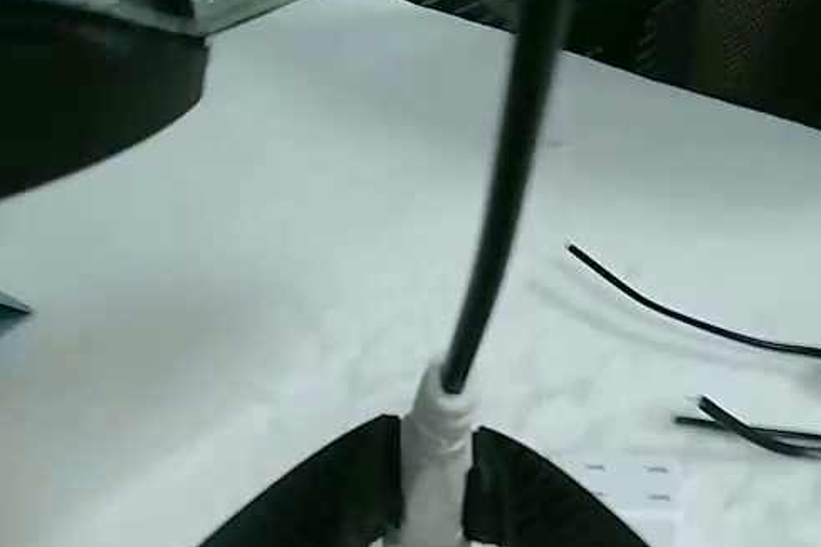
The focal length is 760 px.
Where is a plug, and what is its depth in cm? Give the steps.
Location: (434, 487)
Opposite edges: (402, 461), (472, 463)
Size in pixels = √((472 − 402)² + (463 − 461)²) = 70 px
Actual size ≈ 1.2 cm
Depth = focal length × actual size ÷ size in pixels = 760 × 1.2 ÷ 70 = 13.0 cm
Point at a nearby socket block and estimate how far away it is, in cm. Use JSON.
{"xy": [632, 487], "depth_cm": 27.7}
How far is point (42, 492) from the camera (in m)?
0.31
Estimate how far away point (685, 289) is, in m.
0.37
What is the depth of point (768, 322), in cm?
35.0
